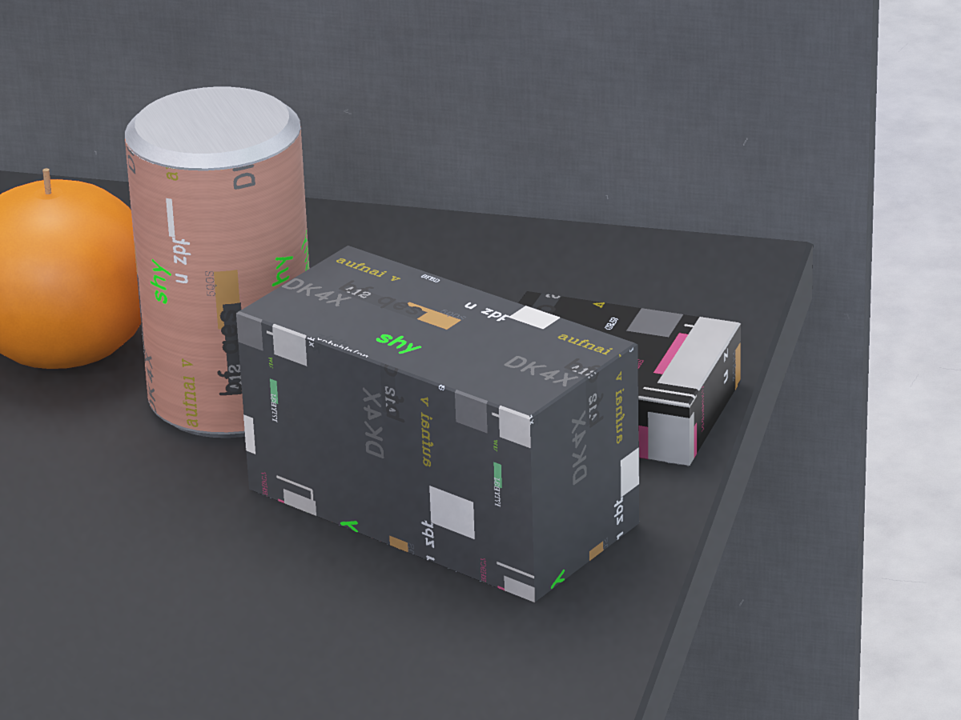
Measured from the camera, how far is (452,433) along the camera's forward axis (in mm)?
1231

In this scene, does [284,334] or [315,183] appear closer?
[284,334]

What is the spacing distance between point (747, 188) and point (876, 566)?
3.772 feet

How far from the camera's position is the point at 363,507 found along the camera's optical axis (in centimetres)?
127.7

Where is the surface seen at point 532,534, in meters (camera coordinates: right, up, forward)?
(0.018, -0.061, 1.227)

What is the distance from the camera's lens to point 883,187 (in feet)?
10.633

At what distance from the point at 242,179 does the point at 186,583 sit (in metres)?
0.152

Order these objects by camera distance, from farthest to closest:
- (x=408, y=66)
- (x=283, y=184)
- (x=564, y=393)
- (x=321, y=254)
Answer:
1. (x=408, y=66)
2. (x=321, y=254)
3. (x=283, y=184)
4. (x=564, y=393)

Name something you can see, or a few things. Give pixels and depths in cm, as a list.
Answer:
- can (211, 240): 130.1 cm

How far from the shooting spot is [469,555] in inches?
49.29

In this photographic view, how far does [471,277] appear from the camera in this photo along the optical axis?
145.7 cm

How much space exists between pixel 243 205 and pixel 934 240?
1.916 meters

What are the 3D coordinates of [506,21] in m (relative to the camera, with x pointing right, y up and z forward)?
(0.012, 0.151, 1.563)

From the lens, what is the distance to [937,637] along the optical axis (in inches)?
102.28

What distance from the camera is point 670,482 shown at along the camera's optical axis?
4.300 feet

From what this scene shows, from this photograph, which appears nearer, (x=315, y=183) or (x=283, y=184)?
(x=283, y=184)

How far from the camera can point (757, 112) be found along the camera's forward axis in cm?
155.4

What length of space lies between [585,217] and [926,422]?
131.2 centimetres
